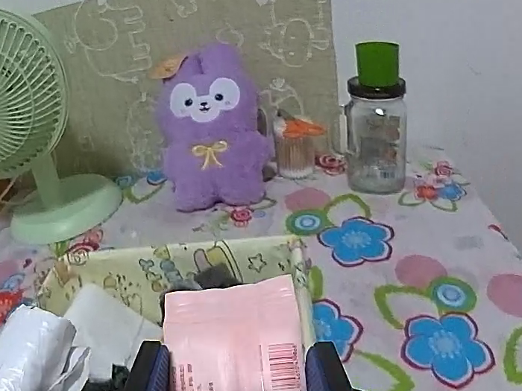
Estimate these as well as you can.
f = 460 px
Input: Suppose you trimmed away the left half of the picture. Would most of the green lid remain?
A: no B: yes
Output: B: yes
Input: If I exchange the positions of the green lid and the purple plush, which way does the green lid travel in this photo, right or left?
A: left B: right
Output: A: left
